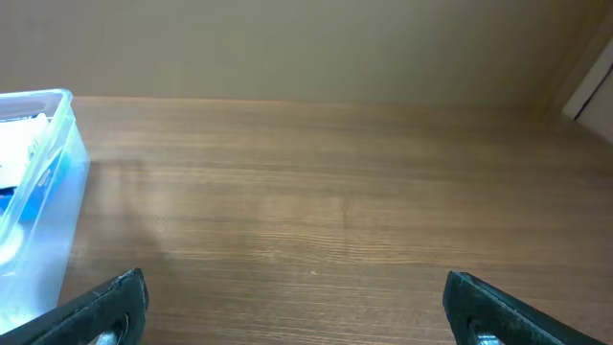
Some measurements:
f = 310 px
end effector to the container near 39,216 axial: 0.140 m
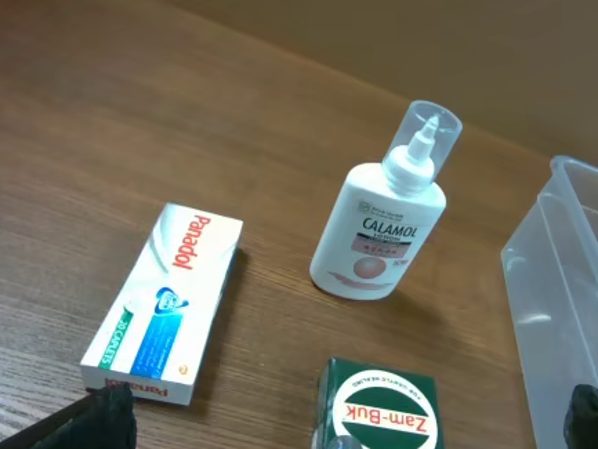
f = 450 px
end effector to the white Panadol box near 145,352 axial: 0.099 m
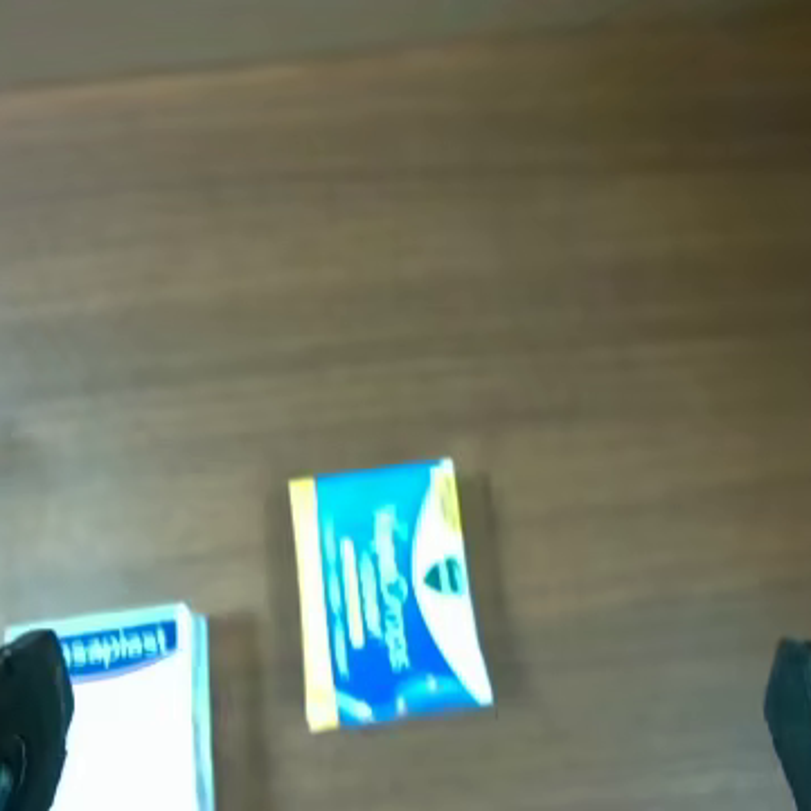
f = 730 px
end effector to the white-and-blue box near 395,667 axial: 0.171 m
